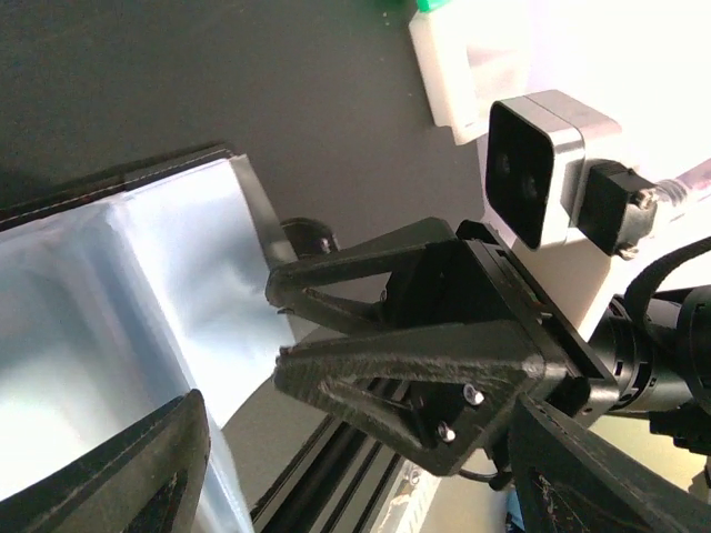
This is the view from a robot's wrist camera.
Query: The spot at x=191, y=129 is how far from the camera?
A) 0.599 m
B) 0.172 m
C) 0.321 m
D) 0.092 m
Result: B) 0.172 m
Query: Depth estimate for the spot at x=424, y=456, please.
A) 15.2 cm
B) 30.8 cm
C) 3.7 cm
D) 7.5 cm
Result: A) 15.2 cm
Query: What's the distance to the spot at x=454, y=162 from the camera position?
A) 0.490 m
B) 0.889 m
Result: A) 0.490 m
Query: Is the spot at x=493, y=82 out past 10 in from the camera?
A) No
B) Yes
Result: B) Yes
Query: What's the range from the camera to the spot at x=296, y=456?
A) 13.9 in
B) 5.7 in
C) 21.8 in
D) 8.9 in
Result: D) 8.9 in
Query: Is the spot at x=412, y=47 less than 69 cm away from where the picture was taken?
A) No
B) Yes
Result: B) Yes
